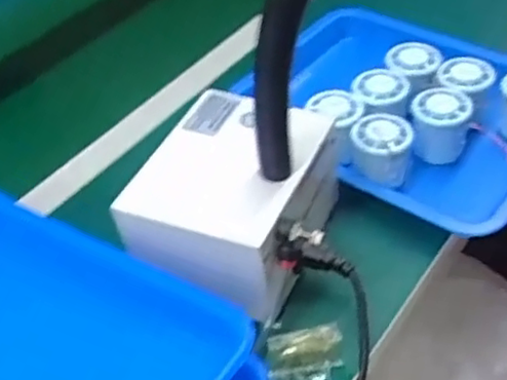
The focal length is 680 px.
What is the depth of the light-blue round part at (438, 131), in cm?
68.8
